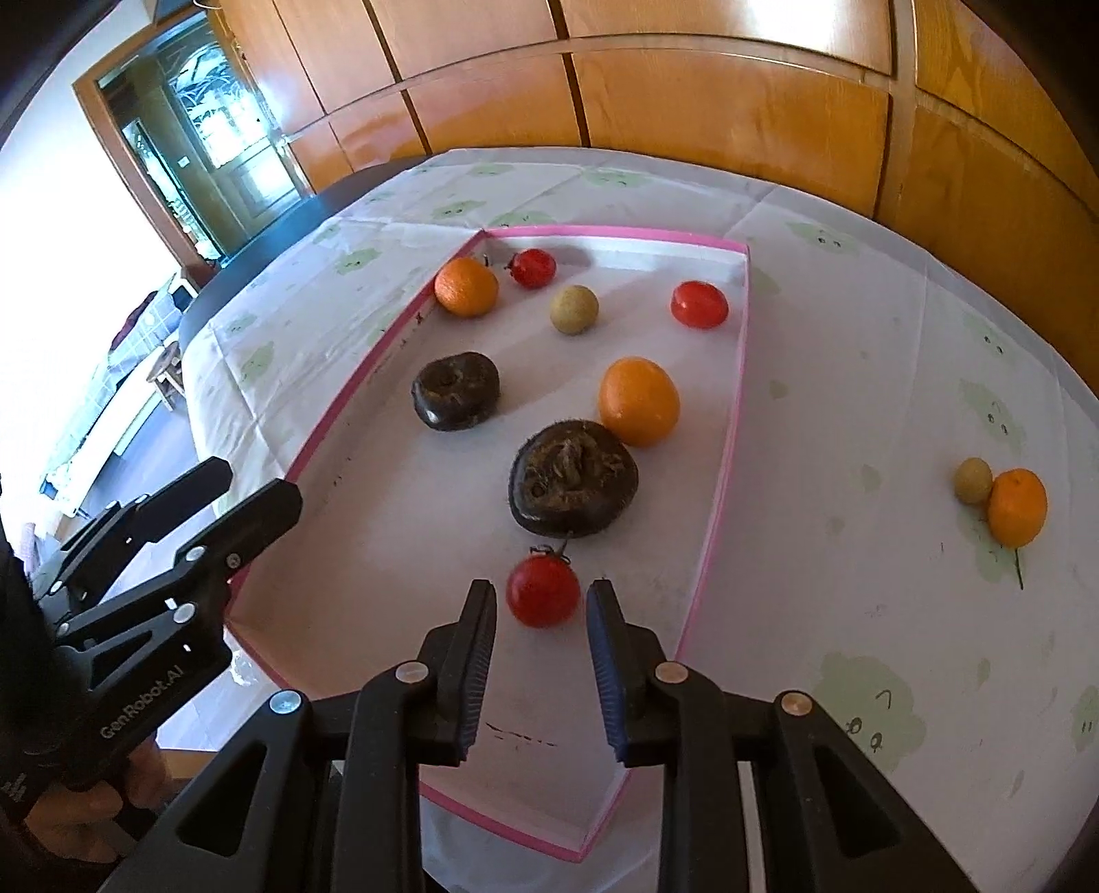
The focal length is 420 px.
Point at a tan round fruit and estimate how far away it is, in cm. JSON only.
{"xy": [574, 310], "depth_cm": 20.7}
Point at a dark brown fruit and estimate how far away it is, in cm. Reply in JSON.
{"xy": [574, 481], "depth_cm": 15.0}
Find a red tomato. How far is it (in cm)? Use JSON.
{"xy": [543, 591], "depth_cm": 13.8}
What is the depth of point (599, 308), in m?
0.23
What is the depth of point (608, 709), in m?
0.08
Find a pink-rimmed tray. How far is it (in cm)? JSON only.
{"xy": [729, 440], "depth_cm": 14.3}
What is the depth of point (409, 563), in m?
0.17
